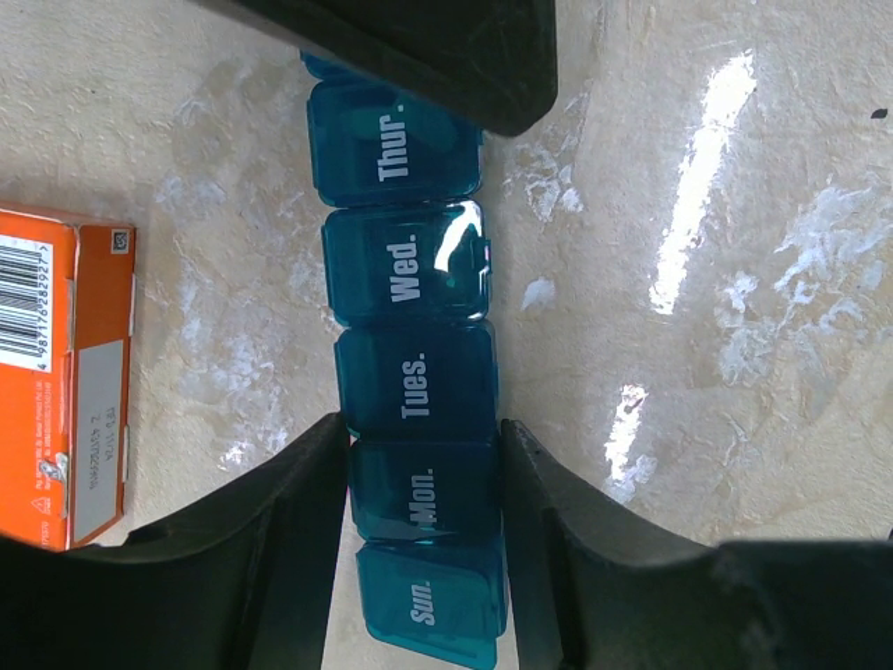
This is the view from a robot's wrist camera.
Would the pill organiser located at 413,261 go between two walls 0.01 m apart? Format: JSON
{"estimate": false}
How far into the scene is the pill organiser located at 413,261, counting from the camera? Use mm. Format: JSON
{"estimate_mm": 126}
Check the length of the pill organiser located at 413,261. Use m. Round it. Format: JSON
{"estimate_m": 0.04}
